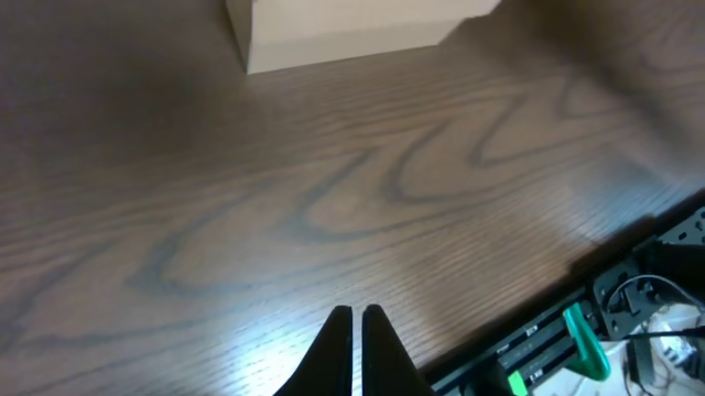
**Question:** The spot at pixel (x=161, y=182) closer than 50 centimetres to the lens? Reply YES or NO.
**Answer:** YES

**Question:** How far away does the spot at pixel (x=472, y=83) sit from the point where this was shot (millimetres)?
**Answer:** 367 millimetres

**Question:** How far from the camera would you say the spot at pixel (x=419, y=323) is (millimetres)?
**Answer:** 320 millimetres

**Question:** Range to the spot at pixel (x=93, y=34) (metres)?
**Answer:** 0.260 metres

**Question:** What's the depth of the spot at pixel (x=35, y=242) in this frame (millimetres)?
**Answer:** 236 millimetres

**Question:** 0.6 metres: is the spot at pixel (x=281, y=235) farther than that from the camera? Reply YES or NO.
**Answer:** NO

